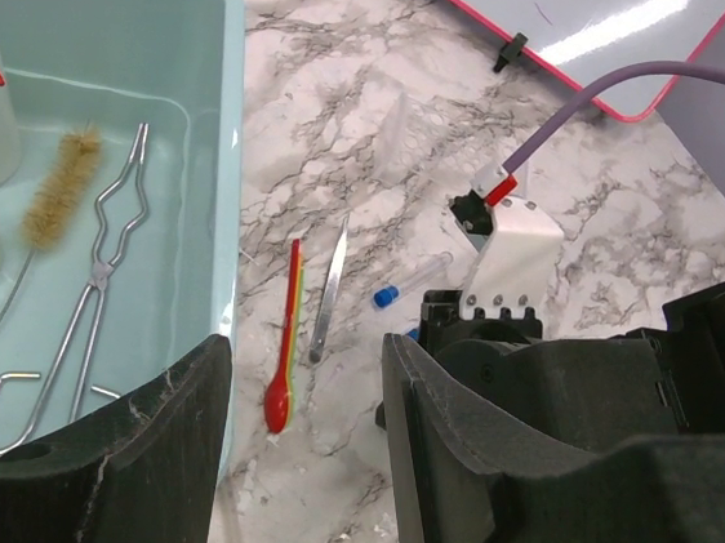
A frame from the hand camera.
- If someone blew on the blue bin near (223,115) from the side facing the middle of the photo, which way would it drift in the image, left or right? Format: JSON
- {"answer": "left"}
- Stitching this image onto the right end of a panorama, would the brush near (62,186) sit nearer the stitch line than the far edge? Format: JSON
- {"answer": "yes"}
